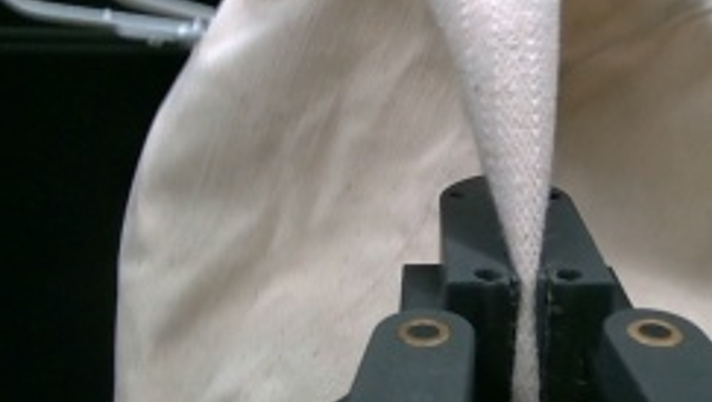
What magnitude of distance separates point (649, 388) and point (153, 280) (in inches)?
5.46

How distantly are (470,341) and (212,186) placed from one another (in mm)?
118

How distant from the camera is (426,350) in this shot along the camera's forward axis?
68 millimetres

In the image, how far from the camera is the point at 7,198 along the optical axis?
4.154 ft

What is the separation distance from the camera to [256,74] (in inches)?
6.79

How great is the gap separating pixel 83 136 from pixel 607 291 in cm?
134.2

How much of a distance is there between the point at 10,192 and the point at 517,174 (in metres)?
1.341

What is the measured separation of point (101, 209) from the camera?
1.345m

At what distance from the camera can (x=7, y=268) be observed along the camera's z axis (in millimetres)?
1296

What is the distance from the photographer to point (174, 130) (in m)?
0.177

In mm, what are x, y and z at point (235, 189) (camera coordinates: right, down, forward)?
(-31, -3, 173)

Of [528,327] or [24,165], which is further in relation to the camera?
[24,165]

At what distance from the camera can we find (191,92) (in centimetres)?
17.7

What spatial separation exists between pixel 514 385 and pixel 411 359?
2.4cm

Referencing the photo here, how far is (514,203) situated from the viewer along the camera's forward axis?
9.1cm

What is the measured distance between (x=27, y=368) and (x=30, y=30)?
660 millimetres

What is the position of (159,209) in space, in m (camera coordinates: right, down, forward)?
(-0.051, 0.002, 0.176)

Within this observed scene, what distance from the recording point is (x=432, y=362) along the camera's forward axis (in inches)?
2.60

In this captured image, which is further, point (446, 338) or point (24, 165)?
point (24, 165)

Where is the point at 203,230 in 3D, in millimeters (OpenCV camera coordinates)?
(-39, 8, 173)
